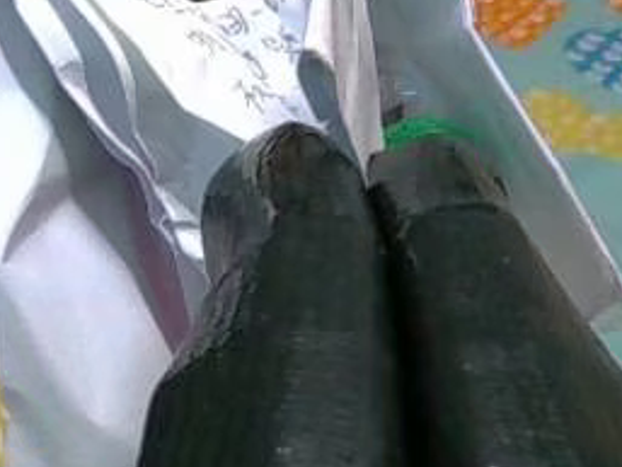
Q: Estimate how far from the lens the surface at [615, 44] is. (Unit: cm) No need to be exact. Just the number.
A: 98
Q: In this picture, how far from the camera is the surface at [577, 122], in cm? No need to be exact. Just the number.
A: 86
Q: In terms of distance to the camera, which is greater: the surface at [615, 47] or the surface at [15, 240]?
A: surface at [615, 47]
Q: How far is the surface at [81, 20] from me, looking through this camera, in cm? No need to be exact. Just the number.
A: 12
